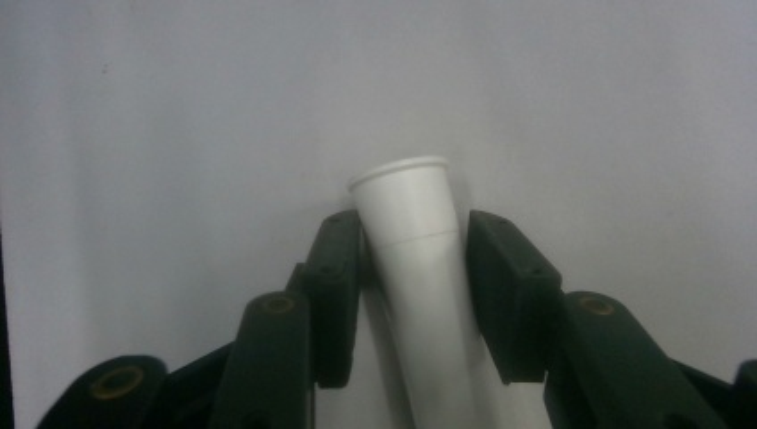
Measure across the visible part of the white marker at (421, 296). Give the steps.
Real size ≈ 1.7 cm
Opposite edges: (387, 303), (466, 288)
Size in pixels = √((466 - 387)² + (303 - 288)²) = 80 px
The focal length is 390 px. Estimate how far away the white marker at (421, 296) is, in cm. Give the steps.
Depth = focal length × real size / size in pixels = 390 × 1.7 / 80 = 8.3 cm
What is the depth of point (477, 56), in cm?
12.4
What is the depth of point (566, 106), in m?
0.122
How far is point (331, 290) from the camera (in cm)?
6.6
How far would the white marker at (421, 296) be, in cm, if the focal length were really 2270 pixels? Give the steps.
Depth = focal length × real size / size in pixels = 2270 × 1.7 / 80 = 48.2 cm
